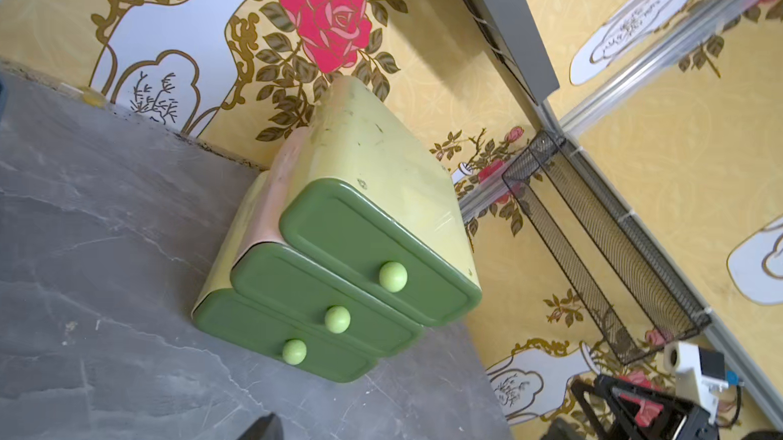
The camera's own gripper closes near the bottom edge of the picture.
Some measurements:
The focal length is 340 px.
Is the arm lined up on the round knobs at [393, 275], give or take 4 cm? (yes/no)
no

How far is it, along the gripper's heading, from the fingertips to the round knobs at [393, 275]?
Something like 6.8 in.

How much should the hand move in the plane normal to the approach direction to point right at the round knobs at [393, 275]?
It's 0.4 in to the left and 2.2 in down.

